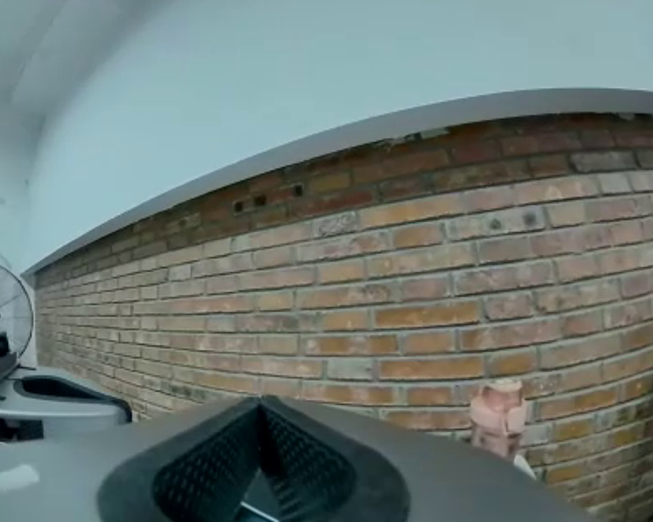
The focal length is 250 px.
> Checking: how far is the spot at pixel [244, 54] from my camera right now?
25.1 inches
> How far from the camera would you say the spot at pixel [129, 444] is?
1.9 inches
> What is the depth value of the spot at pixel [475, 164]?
22.7 inches
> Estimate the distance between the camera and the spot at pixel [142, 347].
31.5 inches
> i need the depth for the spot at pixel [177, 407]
28.2 inches
